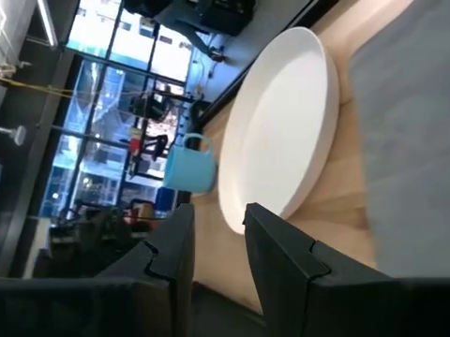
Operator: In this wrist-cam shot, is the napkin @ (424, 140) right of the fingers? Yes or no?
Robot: Yes.
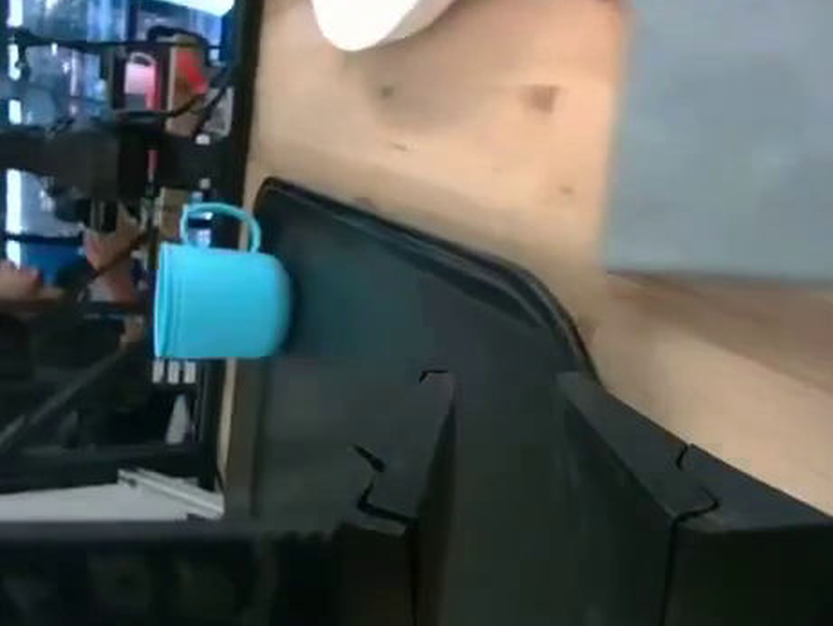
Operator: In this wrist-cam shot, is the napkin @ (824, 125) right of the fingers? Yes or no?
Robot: Yes.
